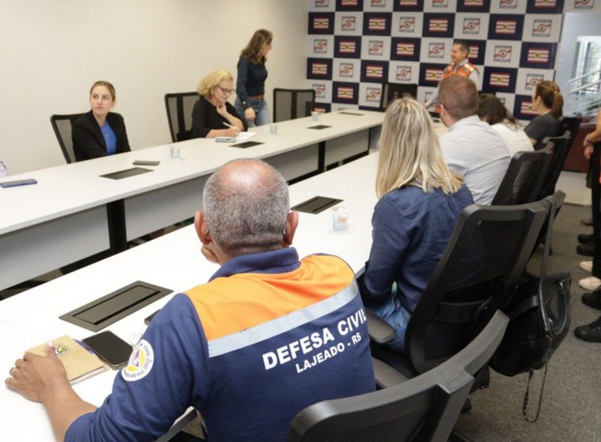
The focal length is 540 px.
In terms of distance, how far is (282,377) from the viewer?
2.89 ft

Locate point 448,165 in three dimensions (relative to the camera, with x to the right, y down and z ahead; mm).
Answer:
(707, -263, 2596)

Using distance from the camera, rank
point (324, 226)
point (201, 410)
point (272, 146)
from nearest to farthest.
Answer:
1. point (201, 410)
2. point (324, 226)
3. point (272, 146)

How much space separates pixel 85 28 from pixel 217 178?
4.36m

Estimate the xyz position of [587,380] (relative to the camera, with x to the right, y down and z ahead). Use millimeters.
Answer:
(1273, 709, 2420)

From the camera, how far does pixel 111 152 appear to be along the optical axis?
12.4ft

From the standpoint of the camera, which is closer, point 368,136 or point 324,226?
point 324,226

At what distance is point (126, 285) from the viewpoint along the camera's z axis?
1.71 meters

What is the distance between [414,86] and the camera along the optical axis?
7012mm

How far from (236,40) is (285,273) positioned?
601 centimetres

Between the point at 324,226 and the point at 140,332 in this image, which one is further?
the point at 324,226

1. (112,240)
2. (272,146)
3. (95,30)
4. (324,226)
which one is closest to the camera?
(324,226)

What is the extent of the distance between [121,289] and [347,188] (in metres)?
1.60

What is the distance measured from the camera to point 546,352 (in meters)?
1.50

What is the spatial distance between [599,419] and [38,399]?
2039 mm

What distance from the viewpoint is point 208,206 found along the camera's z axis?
1.03 m

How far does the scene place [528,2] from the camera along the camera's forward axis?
245 inches

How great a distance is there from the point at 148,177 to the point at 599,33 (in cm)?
877

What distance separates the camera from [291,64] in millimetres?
7516

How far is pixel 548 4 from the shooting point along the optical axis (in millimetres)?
6133

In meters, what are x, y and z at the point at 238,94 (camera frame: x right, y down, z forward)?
(-0.63, -1.28, 5.51)

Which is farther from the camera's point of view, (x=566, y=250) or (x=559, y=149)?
(x=566, y=250)

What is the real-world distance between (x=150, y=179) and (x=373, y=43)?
521cm
